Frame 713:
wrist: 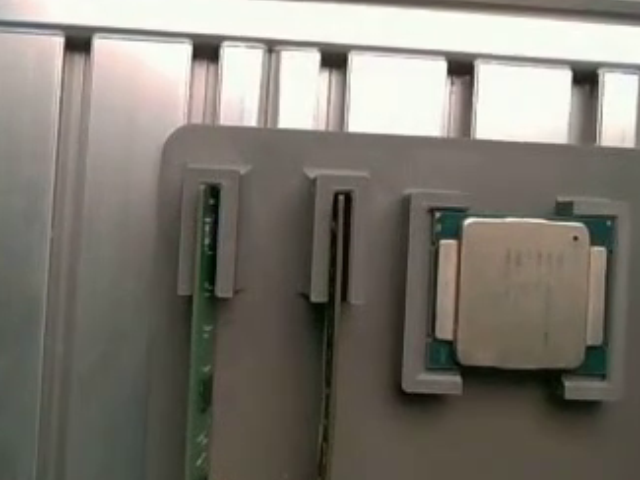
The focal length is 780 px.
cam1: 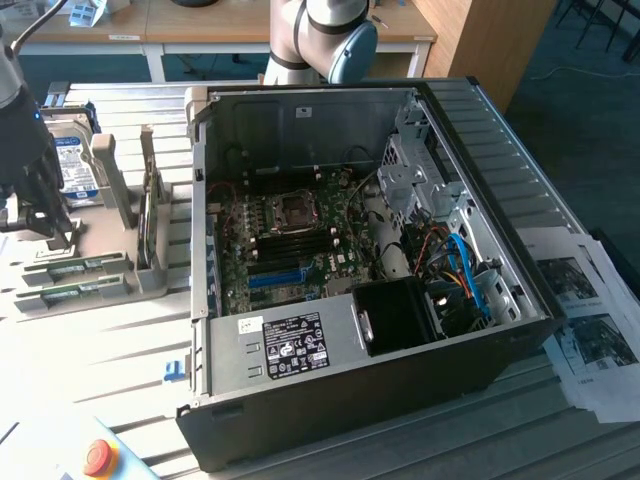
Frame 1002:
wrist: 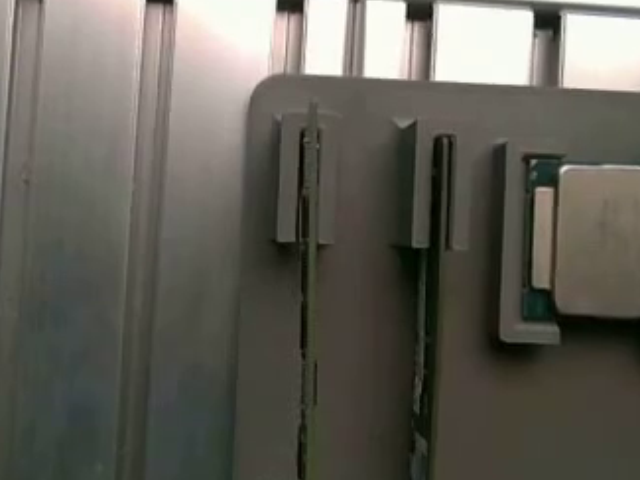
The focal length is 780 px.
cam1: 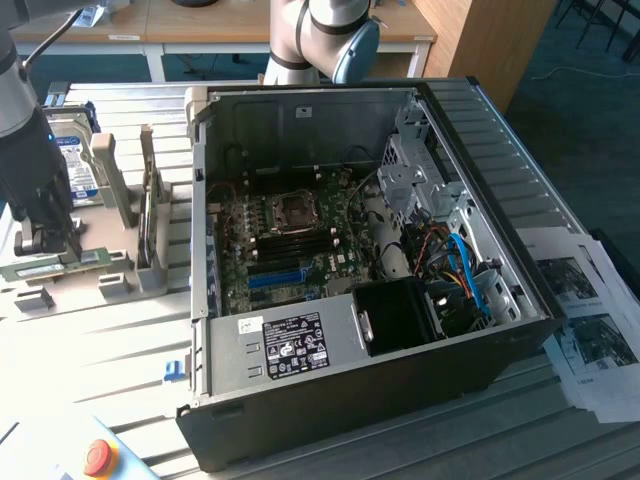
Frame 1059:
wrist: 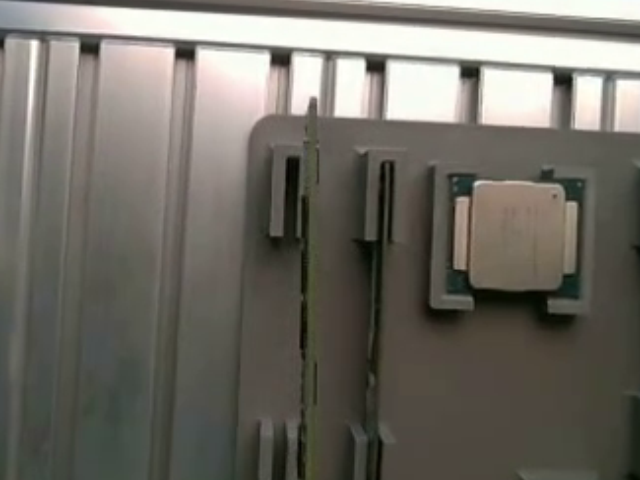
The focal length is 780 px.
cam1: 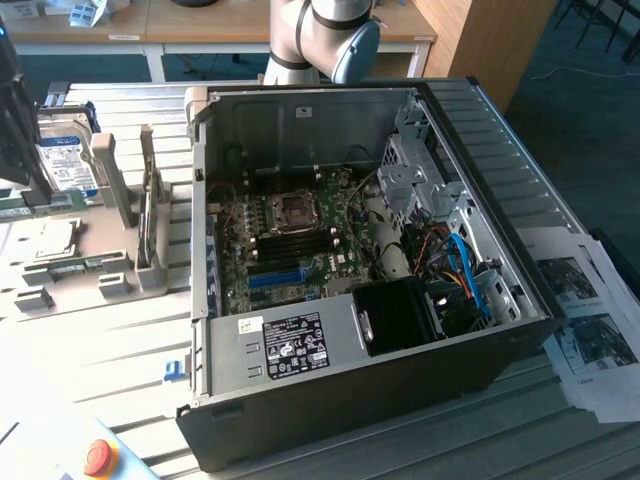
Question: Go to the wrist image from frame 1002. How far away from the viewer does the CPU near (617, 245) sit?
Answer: 8.7 inches

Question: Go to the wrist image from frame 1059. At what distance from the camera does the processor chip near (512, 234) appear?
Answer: 12.1 inches

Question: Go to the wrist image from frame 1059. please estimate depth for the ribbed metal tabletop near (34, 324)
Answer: 12.4 inches

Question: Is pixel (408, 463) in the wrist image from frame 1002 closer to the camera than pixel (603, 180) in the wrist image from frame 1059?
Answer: yes

